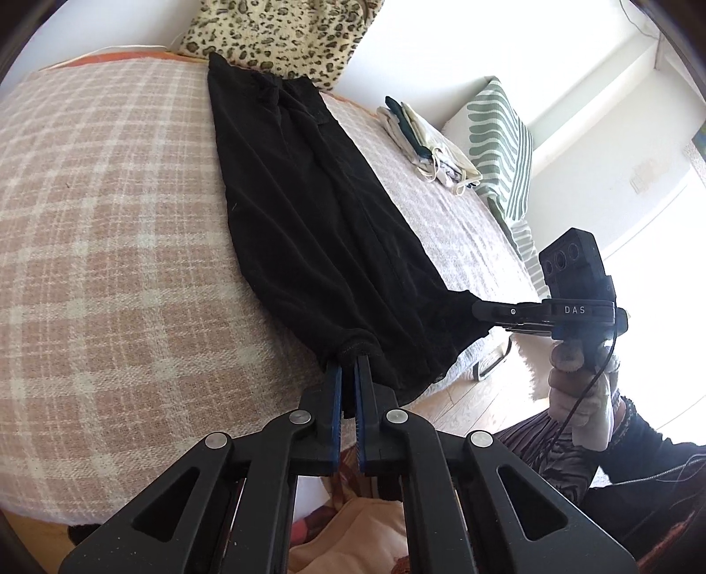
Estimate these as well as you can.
[request] At what distance from the camera does the spot at (x=297, y=418) appear (centimetres)? Answer in a sentence.
[reply] The distance from the camera to the spot at (x=297, y=418) is 7.7 cm.
[request] Depth estimate for the spot at (x=217, y=307), please. Give it in centimetres. Answer in a sentence.
[reply] The depth of the spot at (x=217, y=307) is 14.3 cm.
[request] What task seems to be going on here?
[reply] Folding or straightening black fabric
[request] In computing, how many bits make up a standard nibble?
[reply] Four bits
[request] How far into the scene is the spot at (x=448, y=81), counting from the camera (centimetres)? Answer in a sentence.
[reply] The distance between the lens and the spot at (x=448, y=81) is 66.5 cm.
[request] From where the camera stands, is the long black garment seen at (x=326, y=239) or the green-striped cushion seen at (x=497, y=145) closer? Answer in a sentence.
[reply] From the camera's viewpoint, the closer of the long black garment seen at (x=326, y=239) and the green-striped cushion seen at (x=497, y=145) is the long black garment.
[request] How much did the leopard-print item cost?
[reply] The photo can't show what it cost, so I can't tell.
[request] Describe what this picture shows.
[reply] Two grippers hold the end of a long piece of black fabric laid on a plaid-covered surface, with a leopard-print item, a striped cushion and a folded stack of cloth nearby.
